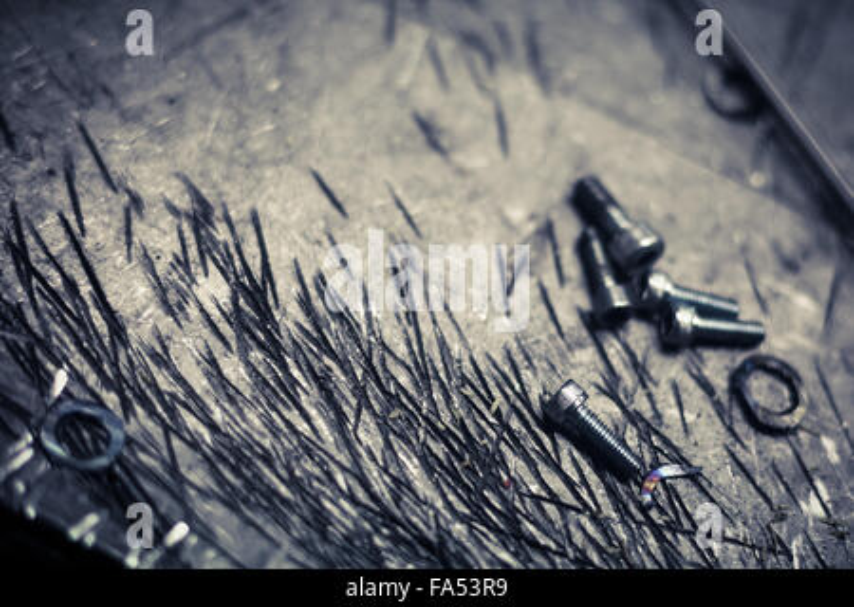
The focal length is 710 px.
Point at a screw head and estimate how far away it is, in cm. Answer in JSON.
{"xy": [636, 247], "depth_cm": 13.9}
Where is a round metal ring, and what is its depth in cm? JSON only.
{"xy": [84, 412], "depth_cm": 11.0}
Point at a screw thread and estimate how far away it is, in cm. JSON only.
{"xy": [604, 441], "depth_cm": 12.2}
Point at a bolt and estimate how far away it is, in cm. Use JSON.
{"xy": [706, 329], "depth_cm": 13.8}
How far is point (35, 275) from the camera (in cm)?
12.1
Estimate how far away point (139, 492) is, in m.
0.108
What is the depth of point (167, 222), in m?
0.132
